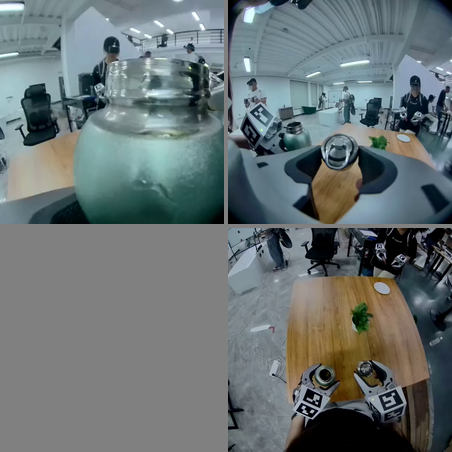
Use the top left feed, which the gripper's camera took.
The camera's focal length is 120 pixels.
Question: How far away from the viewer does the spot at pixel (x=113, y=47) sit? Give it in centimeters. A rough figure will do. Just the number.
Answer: 117

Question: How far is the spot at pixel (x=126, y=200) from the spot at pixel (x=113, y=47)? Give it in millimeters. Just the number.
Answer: 1314

